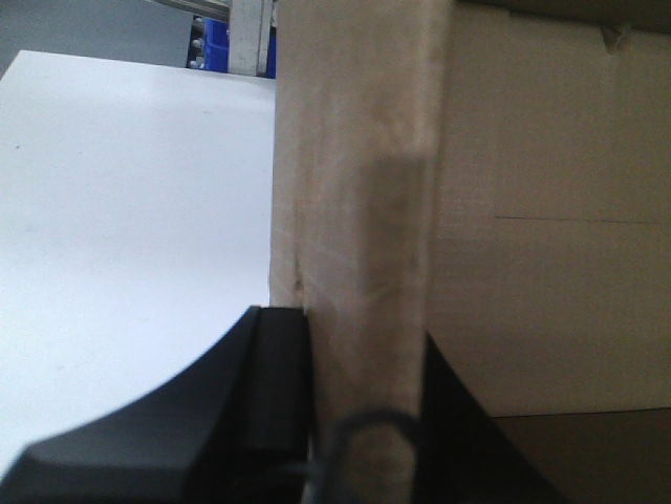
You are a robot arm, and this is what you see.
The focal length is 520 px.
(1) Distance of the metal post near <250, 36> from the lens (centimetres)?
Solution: Around 72.7 cm.
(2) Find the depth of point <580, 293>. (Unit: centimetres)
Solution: Around 35.3 cm.
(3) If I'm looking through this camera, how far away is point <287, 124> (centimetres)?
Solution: Around 18.7 cm.
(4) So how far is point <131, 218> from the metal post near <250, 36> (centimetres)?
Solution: Around 32.0 cm.
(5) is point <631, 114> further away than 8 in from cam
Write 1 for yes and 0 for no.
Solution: 1
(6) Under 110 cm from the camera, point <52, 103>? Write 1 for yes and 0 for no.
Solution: 1
